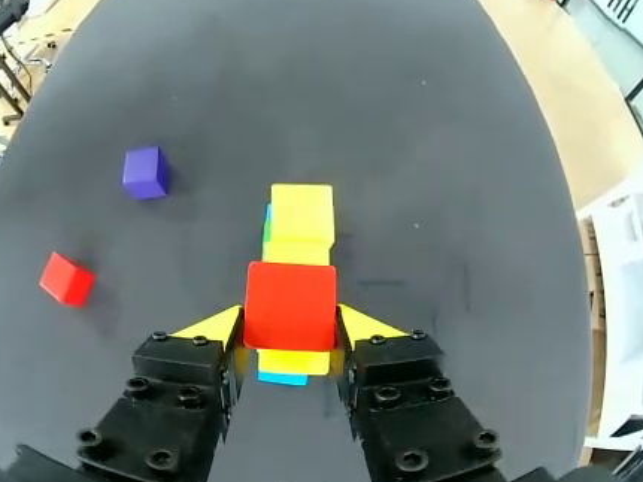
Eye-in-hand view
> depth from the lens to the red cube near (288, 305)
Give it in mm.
105 mm
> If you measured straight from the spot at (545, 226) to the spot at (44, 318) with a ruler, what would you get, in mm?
486 mm
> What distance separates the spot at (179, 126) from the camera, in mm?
256 mm
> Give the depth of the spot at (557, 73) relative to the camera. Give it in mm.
1617 mm
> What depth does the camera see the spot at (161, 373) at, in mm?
71 mm
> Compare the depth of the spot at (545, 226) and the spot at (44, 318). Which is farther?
the spot at (545, 226)
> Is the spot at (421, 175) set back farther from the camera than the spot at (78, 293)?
yep
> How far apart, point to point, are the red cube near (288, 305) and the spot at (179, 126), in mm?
230 mm
